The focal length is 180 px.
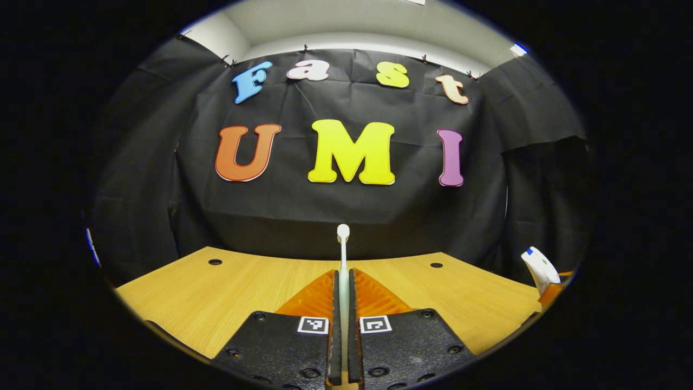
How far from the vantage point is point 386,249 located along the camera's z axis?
0.653 m

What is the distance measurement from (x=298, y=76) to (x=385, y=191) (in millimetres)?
742

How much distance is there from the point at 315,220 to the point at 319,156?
0.265 meters

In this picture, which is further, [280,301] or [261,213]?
[261,213]

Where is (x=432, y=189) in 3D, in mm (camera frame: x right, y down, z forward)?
(362, -41, 648)

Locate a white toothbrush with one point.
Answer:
[342,254]

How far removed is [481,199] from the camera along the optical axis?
2.151 ft

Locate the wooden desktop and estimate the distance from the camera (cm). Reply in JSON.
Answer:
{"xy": [216, 292], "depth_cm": 27.3}

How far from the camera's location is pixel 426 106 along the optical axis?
668 mm

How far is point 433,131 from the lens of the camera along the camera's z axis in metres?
0.656

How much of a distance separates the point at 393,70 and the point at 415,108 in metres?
0.305

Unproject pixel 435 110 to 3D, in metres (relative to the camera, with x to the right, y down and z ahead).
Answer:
(0.445, -0.493, 0.663)

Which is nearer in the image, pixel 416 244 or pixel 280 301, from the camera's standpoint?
pixel 280 301

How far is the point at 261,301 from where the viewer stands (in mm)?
296

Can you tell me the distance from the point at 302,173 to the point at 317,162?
0.229 feet

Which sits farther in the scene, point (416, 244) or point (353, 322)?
point (416, 244)

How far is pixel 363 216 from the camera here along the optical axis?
62.1cm

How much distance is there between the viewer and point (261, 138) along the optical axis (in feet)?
1.949

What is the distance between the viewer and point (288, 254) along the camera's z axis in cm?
60.3
